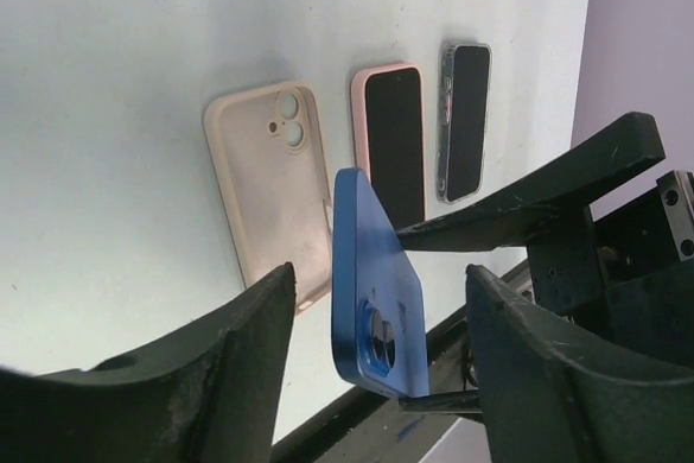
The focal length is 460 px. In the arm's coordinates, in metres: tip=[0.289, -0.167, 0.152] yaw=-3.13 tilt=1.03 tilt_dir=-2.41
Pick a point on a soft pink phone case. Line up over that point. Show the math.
Soft pink phone case: at (362, 76)
Spot straight below the gripper: (365, 270)
Gap right in the picture: about 0.149 m
Gap up in the picture: about 0.065 m
Picture right, in the arm's axes = (cos(yaw), sin(yaw)) = (cos(-3.13), sin(-3.13)) = (-1.000, -0.012)
Picture up, in the arm's axes = (-sin(yaw), cos(yaw)) = (0.012, -1.000)
Move = gap right * picture right + gap up * picture up = 0.149 * (-1.000, -0.012) + 0.065 * (0.012, -1.000) = (-0.148, -0.067) m
New position = tip + move = (0.289, -0.167) + (-0.148, -0.067) = (0.141, -0.234) m
Length of the move = sqrt((-0.148)^2 + (-0.067)^2) = 0.162 m
Lined up already (within 0.02 m)? 0.162 >= 0.02, so no
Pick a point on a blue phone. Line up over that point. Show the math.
Blue phone: at (377, 308)
Spot straight below the gripper: (365, 270)
Gap right in the picture: about 0.006 m
Gap up in the picture: about -0.016 m
Picture right, in the arm's axes = (cos(yaw), sin(yaw)) = (cos(-3.13), sin(-3.13)) = (-1.000, -0.012)
Picture up, in the arm's axes = (-sin(yaw), cos(yaw)) = (0.012, -1.000)
Move = gap right * picture right + gap up * picture up = 0.006 * (-1.000, -0.012) + (-0.016) * (0.012, -1.000) = (-0.006, 0.016) m
New position = tip + move = (0.289, -0.167) + (-0.006, 0.016) = (0.283, -0.151) m
Length of the move = sqrt((-0.006)^2 + 0.016^2) = 0.017 m
Lined up already (within 0.02 m)? 0.017 < 0.02, so yes
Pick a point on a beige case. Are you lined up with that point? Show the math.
Beige case: at (273, 177)
Spot straight below the gripper: (365, 270)
Gap right in the picture: about 0.073 m, ignoring height (the point only appears left of the landing spot because of the viewpoint)
Gap up in the picture: about 0.004 m
Picture right, in the arm's axes = (cos(yaw), sin(yaw)) = (cos(-3.13), sin(-3.13)) = (-1.000, -0.012)
Picture up, in the arm's axes = (-sin(yaw), cos(yaw)) = (0.012, -1.000)
Move = gap right * picture right + gap up * picture up = 0.073 * (-1.000, -0.012) + 0.004 * (0.012, -1.000) = (-0.073, -0.005) m
New position = tip + move = (0.289, -0.167) + (-0.073, -0.005) = (0.216, -0.172) m
Length of the move = sqrt((-0.073)^2 + (-0.005)^2) = 0.073 m
Lined up (within 0.02 m)? 0.073 >= 0.02, so no
